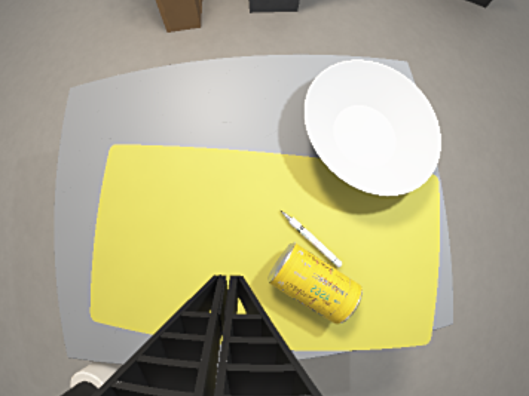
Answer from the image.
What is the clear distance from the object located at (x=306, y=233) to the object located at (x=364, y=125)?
9.2cm
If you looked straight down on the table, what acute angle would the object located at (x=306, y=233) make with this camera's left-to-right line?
43 degrees
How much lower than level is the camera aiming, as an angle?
79 degrees
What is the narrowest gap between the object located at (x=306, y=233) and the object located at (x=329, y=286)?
1.4cm
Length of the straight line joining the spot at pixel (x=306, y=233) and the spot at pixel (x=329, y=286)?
9.4cm
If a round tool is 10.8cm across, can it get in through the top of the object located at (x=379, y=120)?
yes
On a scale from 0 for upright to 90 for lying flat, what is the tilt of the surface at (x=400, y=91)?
44 degrees
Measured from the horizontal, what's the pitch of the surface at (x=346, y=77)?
46 degrees
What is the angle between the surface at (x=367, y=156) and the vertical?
90 degrees
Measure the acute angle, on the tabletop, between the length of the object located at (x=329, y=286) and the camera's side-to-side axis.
34 degrees
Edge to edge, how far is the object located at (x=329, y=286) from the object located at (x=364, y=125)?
10.8cm
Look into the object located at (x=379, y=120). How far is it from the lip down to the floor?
5.7cm
